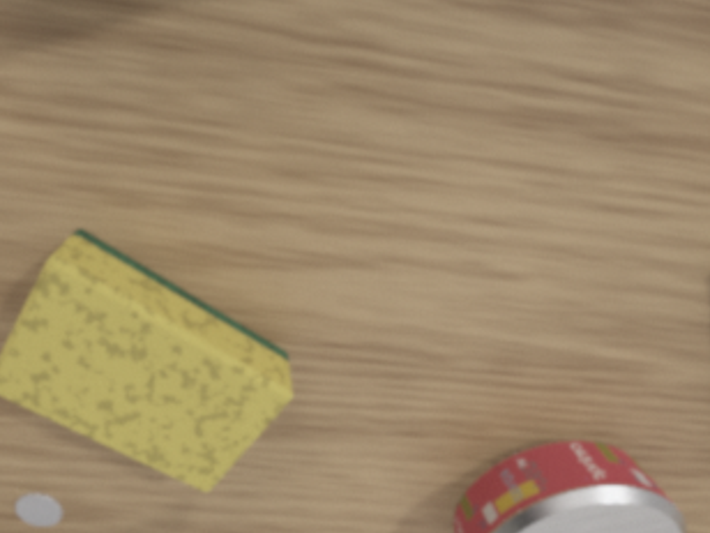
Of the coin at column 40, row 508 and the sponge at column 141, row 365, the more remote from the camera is the coin.
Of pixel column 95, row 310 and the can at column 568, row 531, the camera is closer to pixel column 95, row 310.
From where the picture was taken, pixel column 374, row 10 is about 16.2 cm away.
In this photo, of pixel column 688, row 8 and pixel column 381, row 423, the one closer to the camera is pixel column 688, row 8.
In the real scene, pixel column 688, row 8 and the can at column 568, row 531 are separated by 17.3 cm, point to point.
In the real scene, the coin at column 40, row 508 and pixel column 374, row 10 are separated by 23.2 cm, point to point.
